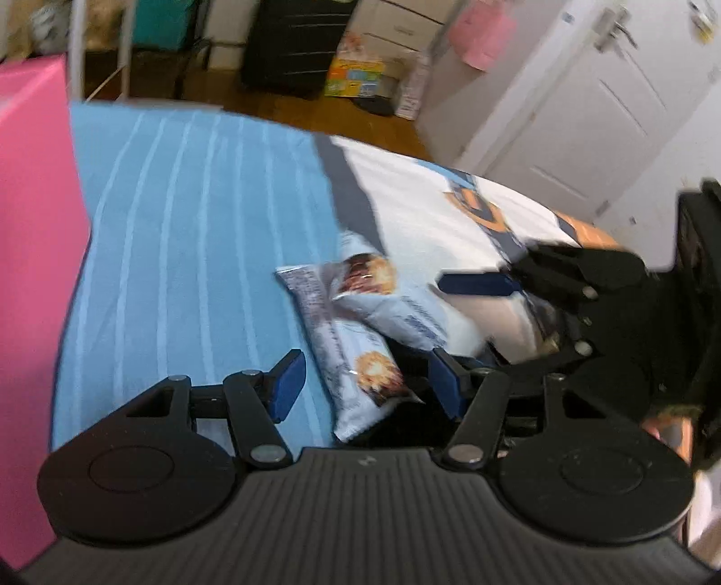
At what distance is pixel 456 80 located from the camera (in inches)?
47.10

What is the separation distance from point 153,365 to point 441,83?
5.035ft

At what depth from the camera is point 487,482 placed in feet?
0.170

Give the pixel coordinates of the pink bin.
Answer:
(35, 270)

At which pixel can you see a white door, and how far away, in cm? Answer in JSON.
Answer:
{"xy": [586, 112], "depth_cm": 97.5}

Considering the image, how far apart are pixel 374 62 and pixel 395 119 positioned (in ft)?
0.982

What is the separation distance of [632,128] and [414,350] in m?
1.589

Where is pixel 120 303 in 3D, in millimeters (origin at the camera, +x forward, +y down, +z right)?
(140, 13, -126)

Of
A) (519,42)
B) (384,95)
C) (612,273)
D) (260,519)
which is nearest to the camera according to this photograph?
(260,519)

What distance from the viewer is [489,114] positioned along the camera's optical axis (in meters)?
1.043

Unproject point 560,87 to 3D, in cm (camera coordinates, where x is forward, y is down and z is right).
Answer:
(90.3, -68.1, 69.5)

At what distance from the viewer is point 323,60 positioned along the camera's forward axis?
110.8 cm

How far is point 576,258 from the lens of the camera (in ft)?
0.566

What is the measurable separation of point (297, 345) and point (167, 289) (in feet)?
0.252

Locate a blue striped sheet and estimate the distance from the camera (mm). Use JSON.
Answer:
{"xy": [189, 233], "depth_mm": 181}

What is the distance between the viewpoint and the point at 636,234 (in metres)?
1.296

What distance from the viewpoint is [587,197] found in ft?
4.470

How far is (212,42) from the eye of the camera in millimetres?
1047

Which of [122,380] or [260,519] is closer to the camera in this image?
[260,519]

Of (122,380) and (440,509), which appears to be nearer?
(440,509)
